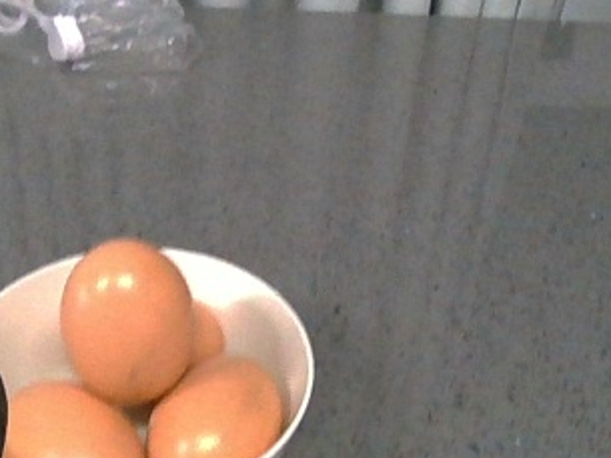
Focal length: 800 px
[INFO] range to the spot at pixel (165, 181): 44.7 centimeters.
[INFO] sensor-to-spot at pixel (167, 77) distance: 56.7 centimeters.
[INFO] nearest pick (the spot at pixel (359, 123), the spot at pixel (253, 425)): The spot at pixel (253, 425).
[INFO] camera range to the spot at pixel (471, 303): 38.0 centimeters.
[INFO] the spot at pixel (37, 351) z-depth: 28.6 centimeters.
